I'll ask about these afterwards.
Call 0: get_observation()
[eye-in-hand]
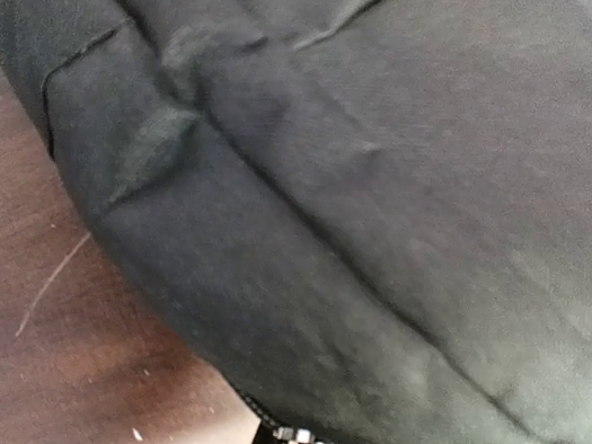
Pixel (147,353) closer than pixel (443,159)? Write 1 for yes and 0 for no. 1
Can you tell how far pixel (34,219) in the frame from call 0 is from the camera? That's 10.8 cm.
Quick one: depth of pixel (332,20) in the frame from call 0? About 13.7 cm.
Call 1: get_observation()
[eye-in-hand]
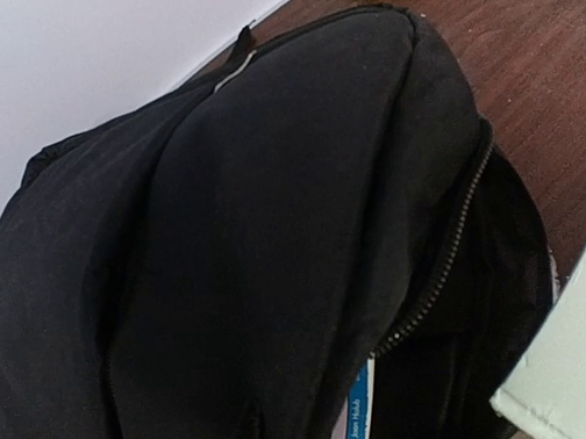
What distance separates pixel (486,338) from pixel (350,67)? I get 18.2 cm.
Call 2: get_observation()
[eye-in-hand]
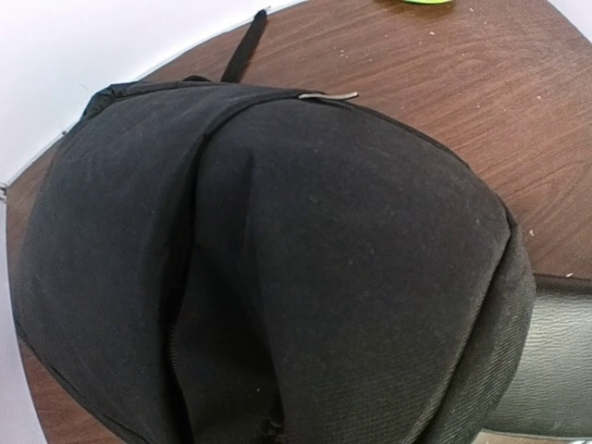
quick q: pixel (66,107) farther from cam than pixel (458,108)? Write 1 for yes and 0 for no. 1
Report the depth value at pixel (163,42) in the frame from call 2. I'd say 39.6 cm.
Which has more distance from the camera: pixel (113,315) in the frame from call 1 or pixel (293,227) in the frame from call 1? Pixel (113,315) in the frame from call 1, by depth.
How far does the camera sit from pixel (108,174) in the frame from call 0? Close to 10.5 cm.
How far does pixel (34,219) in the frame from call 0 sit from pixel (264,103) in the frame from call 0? It's about 8.8 cm.
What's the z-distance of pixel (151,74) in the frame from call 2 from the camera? Roughly 41.1 cm from the viewpoint.
